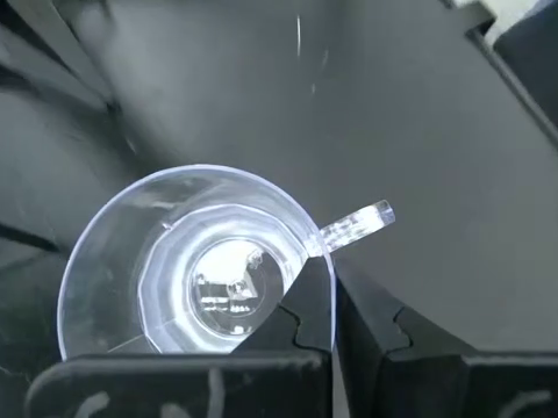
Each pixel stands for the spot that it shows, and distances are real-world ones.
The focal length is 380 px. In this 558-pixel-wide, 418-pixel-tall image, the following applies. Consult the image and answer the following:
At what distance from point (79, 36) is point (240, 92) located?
0.16 metres

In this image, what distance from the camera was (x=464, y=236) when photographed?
0.901 feet

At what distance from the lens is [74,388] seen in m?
0.04

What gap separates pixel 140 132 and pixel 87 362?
0.31 metres

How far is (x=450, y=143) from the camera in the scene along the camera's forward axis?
29.7cm

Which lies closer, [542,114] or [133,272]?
[133,272]

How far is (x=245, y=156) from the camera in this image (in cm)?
30.9

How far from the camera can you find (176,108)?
32.4 centimetres

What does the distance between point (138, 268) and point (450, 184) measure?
24.3 cm

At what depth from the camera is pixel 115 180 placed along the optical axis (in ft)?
1.02

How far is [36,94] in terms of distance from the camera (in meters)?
0.34

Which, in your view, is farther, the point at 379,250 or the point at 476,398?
the point at 379,250

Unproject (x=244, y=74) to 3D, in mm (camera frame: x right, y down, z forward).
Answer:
(-29, -116, 328)

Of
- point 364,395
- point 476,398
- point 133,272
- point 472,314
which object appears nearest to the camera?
point 476,398

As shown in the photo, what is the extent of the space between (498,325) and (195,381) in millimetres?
280

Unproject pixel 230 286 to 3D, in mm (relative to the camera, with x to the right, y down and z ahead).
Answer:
(-18, 30, 146)

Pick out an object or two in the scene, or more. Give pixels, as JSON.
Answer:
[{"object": "handle", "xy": [353, 226]}]

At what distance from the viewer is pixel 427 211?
0.928 feet
